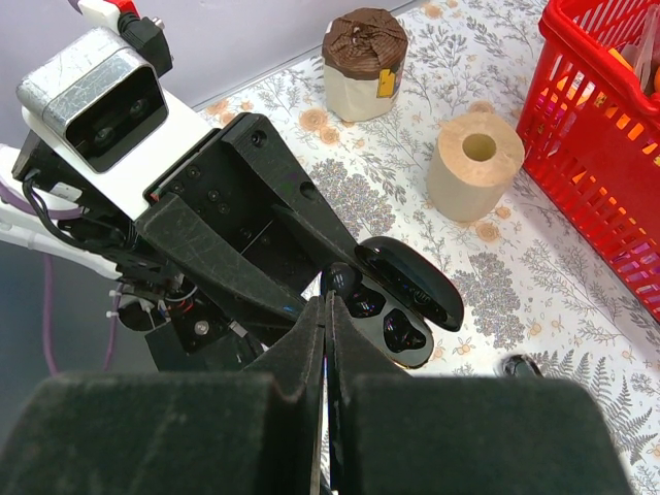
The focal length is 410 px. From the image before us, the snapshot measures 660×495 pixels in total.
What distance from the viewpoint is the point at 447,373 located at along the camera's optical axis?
511 mm

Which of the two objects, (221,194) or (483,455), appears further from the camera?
(221,194)

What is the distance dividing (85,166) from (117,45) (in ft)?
0.18

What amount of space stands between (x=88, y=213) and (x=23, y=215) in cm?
5.9

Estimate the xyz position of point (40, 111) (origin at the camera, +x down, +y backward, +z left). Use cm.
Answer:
(-4.8, -13.7, 9.9)

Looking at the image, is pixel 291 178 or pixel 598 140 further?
pixel 598 140

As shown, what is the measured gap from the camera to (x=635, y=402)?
482mm

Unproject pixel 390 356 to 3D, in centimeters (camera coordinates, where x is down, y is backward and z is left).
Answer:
(4.3, -16.6, -2.5)

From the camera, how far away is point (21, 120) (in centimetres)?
59.6

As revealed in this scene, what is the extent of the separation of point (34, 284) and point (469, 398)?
2.372 ft

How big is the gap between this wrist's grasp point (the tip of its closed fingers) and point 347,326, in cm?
4.0

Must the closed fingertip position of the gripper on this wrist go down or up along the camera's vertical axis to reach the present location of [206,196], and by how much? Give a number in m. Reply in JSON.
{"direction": "up", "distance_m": 0.045}

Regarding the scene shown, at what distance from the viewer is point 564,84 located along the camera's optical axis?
43.2 cm

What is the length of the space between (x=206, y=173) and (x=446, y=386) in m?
0.17

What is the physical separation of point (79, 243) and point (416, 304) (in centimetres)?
26.1

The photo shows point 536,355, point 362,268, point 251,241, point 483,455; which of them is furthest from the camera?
point 536,355

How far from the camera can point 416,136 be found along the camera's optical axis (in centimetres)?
62.9

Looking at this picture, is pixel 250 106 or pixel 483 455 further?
pixel 250 106

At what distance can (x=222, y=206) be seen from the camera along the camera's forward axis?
19.6 centimetres

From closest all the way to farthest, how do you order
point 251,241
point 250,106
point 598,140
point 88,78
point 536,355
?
point 88,78, point 251,241, point 598,140, point 536,355, point 250,106

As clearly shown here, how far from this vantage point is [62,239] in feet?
0.94

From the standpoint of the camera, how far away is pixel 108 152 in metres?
0.17

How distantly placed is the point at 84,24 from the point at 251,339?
474 millimetres

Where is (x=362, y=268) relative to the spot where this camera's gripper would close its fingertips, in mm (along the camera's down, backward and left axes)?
(-12, -28, -15)

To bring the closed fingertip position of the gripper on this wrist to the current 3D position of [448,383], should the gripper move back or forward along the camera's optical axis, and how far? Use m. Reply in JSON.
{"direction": "back", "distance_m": 0.116}

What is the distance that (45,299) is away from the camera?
58.1 centimetres

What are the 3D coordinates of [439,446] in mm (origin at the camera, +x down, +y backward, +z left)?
(15, -30, -8)
